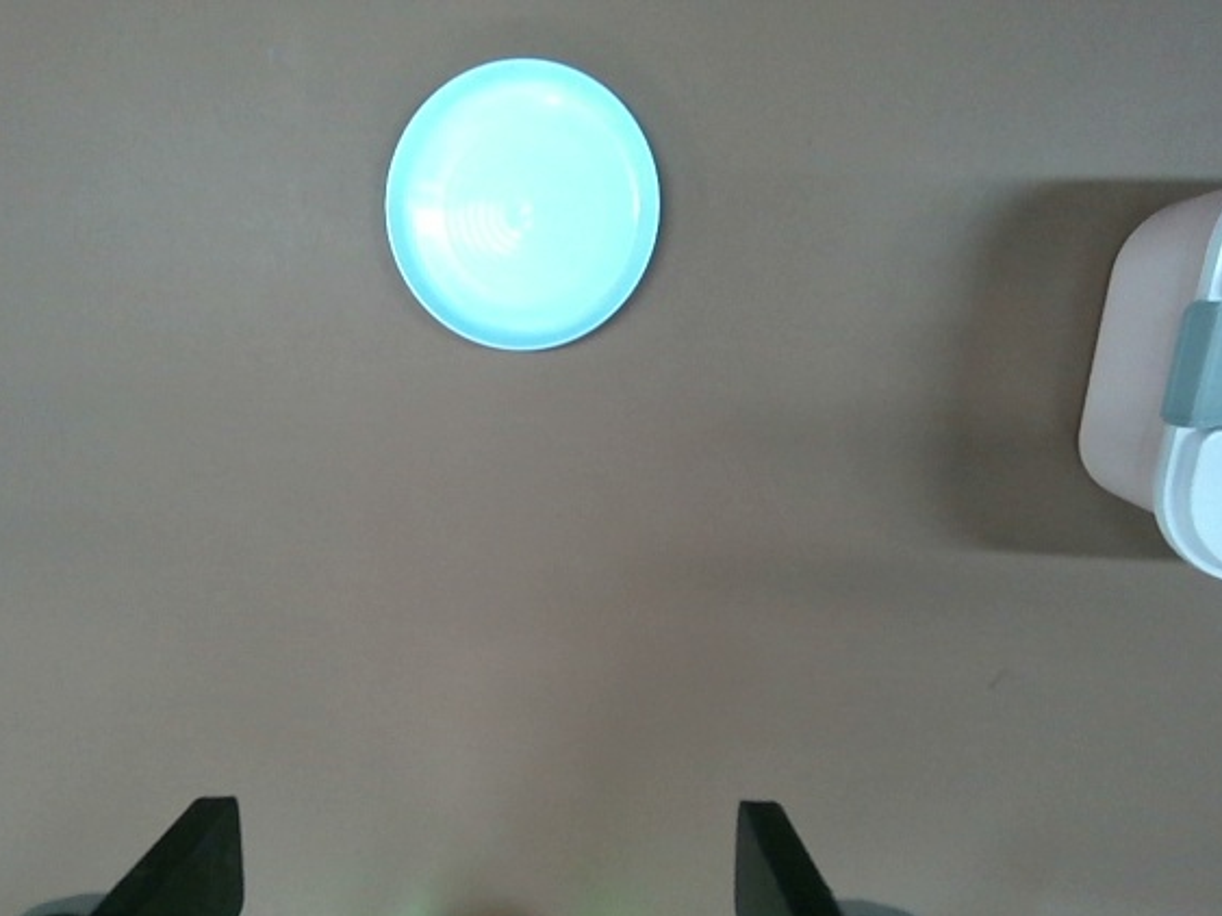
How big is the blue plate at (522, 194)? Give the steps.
Real span ≈ 18.7 cm
Edge pixels: (523, 59), (523, 350)
Apparent span = 350 - 59 = 291 px
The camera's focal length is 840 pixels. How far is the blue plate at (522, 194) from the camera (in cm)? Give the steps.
Depth = focal length · real span / apparent span = 840 · 18.7 / 291 = 54.0 cm
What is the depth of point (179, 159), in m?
0.587
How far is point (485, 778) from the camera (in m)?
0.699
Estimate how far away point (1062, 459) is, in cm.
60.0
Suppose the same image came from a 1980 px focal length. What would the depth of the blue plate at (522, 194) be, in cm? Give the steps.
Depth = focal length · real span / apparent span = 1980 · 18.7 / 291 = 127.2 cm
